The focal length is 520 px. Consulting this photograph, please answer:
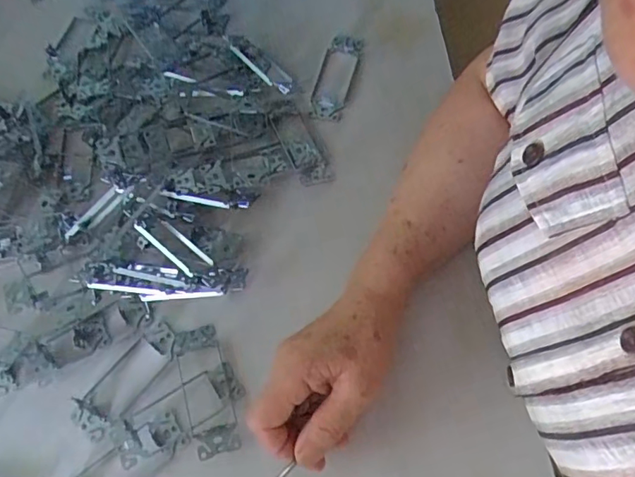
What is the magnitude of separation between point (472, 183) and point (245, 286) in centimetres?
20.7

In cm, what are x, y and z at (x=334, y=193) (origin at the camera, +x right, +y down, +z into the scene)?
(1.6, -4.3, 49.0)

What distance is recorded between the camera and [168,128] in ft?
1.652

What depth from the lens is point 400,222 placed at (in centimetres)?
41.3

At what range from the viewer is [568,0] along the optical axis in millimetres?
305

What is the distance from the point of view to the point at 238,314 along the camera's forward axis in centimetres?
43.5

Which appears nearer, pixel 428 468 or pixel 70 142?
pixel 428 468

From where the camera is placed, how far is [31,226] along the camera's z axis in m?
0.483

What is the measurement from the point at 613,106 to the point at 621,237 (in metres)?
0.064

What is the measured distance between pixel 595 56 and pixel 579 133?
0.039 m

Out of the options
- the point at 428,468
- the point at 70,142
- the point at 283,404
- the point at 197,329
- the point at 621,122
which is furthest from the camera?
the point at 70,142

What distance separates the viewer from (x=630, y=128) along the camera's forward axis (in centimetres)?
24.2

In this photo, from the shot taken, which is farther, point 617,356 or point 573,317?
point 573,317

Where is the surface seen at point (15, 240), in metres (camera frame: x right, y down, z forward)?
(-0.280, 0.002, 0.479)

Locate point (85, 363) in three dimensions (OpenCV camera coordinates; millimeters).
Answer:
(-199, 107, 443)

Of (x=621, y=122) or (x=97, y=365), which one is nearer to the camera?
(x=621, y=122)

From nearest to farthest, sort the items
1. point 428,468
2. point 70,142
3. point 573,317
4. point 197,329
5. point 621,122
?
point 621,122 → point 573,317 → point 428,468 → point 197,329 → point 70,142

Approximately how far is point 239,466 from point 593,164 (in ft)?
1.070

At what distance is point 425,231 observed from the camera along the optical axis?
16.18 inches

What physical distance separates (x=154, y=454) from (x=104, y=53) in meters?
0.434

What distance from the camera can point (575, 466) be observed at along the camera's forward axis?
0.874ft

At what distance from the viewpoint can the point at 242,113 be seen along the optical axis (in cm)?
51.2

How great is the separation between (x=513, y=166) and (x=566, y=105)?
4.4 centimetres
